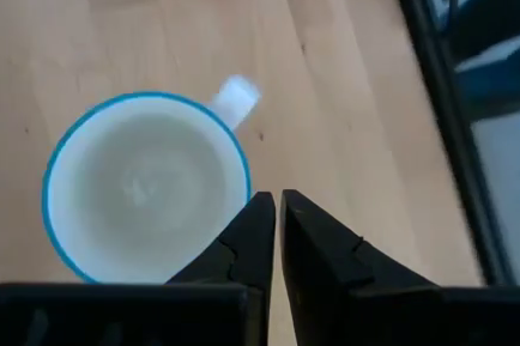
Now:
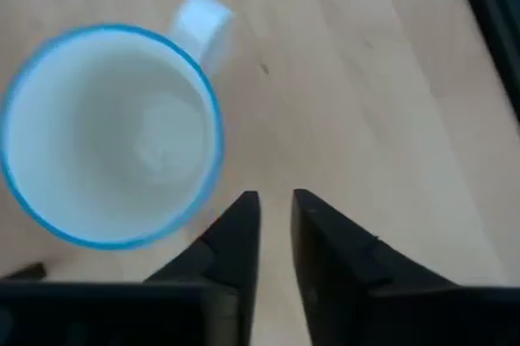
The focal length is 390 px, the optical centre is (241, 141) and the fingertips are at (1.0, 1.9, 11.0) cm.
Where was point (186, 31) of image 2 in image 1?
[223, 101]
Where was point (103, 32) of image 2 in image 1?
[150, 98]
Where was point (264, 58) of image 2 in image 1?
[262, 128]
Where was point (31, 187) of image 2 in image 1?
[63, 229]
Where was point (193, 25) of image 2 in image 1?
[230, 97]
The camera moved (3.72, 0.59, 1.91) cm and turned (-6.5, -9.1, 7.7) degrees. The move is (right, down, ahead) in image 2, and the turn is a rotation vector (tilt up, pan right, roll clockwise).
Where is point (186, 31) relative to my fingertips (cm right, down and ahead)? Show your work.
Match in image 1: (223, 101)
Lens distortion: small
Corrected for the turn = (223, 101) rotated by (6.5, 9.1, -7.7) degrees = (277, 54)
Parallax in x = 277 - 186 = 91 px
Pixels from centre = 277 - 241 = 36 px
Depth = (focal length * move right - pixels from centre * move ahead) / parallax = (390 * 3.72 - 36 * 1.91) / 91 = (1450.8 - 68.76) / 91 = 1382.04 / 91 = 15.2 cm
Right of the camera = (x - centre x) * depth / focal length = (186 - 241) * 15.2 / 390 = -2.1 cm
Down from the camera = (y - centre y) * depth / focal length = (31 - 141) * 15.2 / 390 = -4.3 cm
Offset = (right, down, depth) - fingertips = (-2.1, -4.3, 15.2) - (1.0, 1.9, 11.0) = (-3.1, -6.2, 4.2) cm
Is that point where the fingertips would close? no
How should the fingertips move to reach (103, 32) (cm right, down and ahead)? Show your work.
Match in image 1: (150, 98)
Lens distortion: small
Corrected for the turn = (150, 98) rotated by (6.5, 9.1, -7.7) degrees = (205, 63)
Parallax in x = 205 - 103 = 102 px
Pixels from centre = 205 - 241 = -36 px
Depth = (focal length * move right - pixels from centre * move ahead) / parallax = (390 * 3.72 - (-36) * 1.91) / 102 = (1450.8 - (-68.76)) / 102 = 1519.56 / 102 = 14.9 cm
Right of the camera = (x - centre x) * depth / focal length = (103 - 241) * 14.9 / 390 = -5.3 cm
Down from the camera = (y - centre y) * depth / focal length = (32 - 141) * 14.9 / 390 = -4.2 cm
Offset = (right, down, depth) - fingertips = (-5.3, -4.2, 14.9) - (1.0, 1.9, 11.0) = (-6.3, -6.1, 3.9) cm
Is that point where the fingertips would close? no
